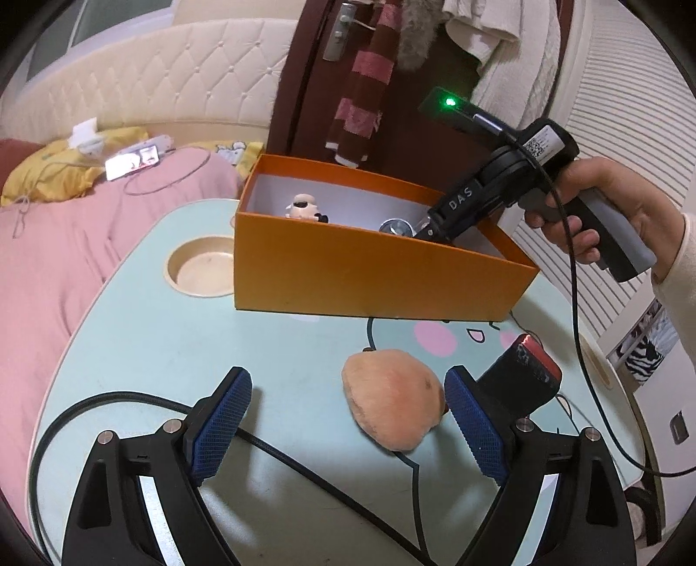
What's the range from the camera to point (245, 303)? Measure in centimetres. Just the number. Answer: 15.9
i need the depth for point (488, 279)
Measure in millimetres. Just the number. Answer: 179
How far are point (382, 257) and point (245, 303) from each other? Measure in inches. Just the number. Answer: 3.5
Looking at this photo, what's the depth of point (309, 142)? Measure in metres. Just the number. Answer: 0.661
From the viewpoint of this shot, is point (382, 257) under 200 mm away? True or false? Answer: True
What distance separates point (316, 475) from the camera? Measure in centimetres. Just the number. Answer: 10.1
